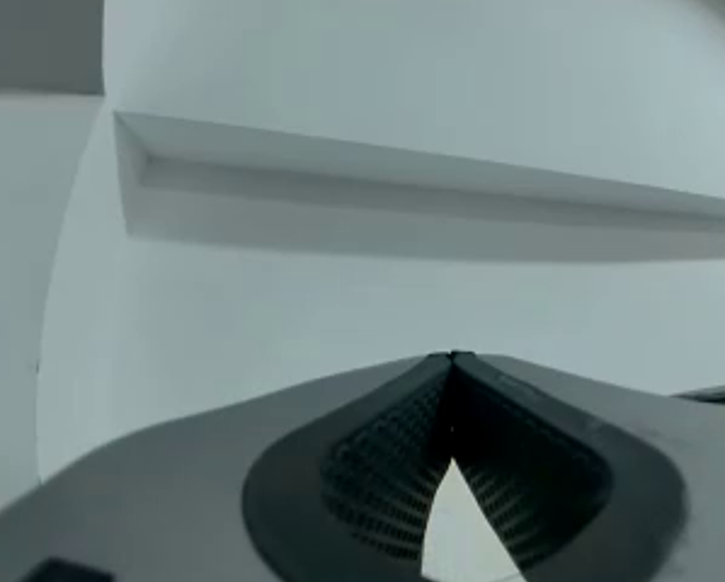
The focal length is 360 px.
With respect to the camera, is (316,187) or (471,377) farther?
(316,187)

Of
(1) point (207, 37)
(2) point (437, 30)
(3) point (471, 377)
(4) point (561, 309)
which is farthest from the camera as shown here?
(4) point (561, 309)

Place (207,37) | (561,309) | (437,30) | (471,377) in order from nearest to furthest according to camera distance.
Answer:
1. (471,377)
2. (207,37)
3. (437,30)
4. (561,309)

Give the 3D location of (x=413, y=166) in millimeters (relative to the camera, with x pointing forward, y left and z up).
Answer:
(601, -85, 214)

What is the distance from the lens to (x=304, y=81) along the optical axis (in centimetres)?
52.3

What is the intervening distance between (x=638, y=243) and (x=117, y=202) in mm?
1157

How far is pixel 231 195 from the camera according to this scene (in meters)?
0.628

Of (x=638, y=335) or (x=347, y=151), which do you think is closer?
(x=347, y=151)

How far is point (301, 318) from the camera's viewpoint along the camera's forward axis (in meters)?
0.633

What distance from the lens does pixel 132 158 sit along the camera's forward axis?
0.554 meters

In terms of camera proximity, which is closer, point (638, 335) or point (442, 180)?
point (442, 180)

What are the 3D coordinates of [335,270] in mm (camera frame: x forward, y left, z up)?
(651, 47, 35)

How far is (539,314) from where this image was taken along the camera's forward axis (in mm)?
720

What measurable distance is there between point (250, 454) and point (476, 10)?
0.893 metres

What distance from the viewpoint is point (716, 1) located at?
1085mm

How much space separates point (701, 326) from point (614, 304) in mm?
400

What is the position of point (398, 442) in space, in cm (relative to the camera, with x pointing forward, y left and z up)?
(9.3, -0.8, -3.8)

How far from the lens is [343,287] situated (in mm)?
651

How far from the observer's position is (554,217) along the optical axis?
2.477 ft

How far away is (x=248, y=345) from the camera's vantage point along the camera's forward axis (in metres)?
0.613

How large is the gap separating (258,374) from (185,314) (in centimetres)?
14.9

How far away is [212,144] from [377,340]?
0.424 metres

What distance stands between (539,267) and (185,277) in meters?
0.681
